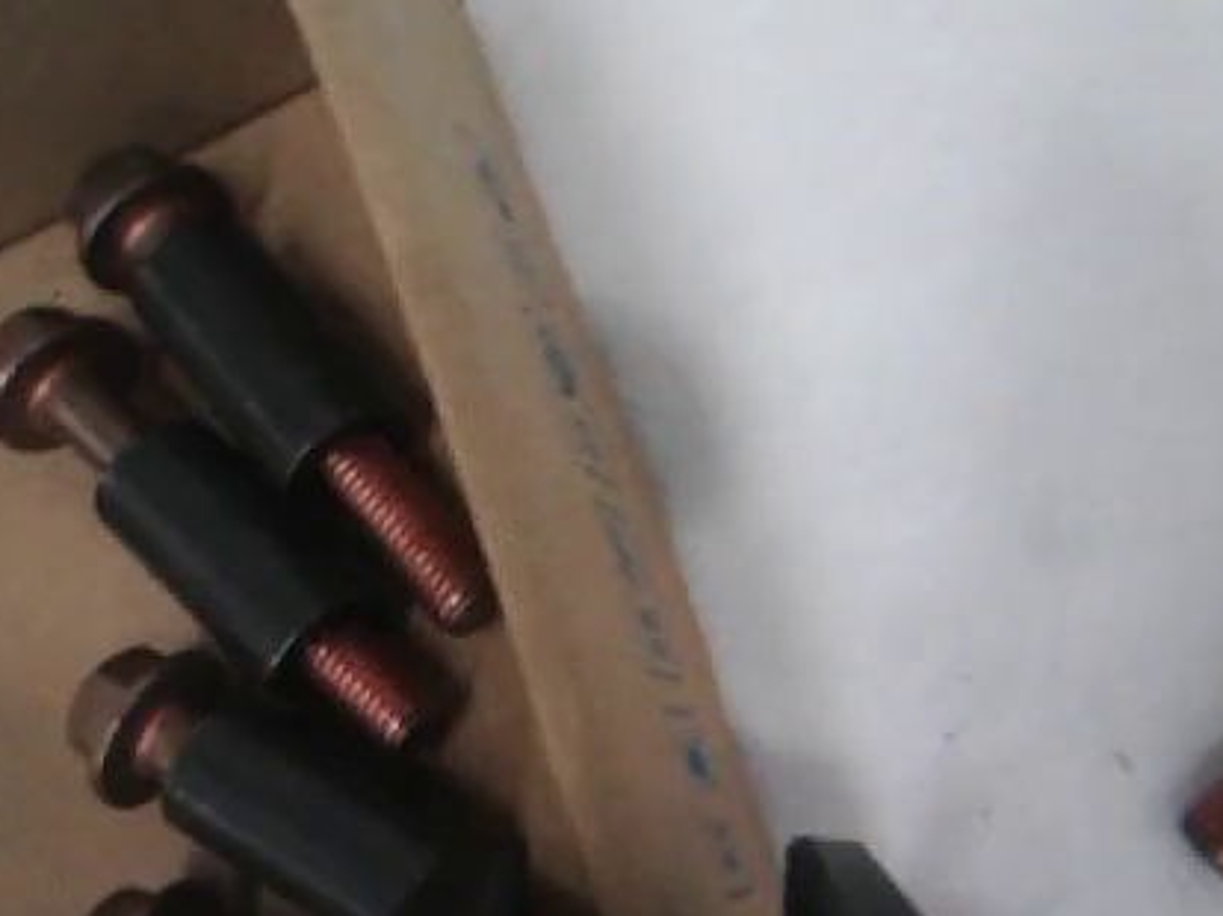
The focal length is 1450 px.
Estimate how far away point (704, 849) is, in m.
0.13
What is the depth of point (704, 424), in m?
0.17
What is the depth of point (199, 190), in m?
0.17
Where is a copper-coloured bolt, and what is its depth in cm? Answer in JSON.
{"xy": [163, 237], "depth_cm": 16.9}
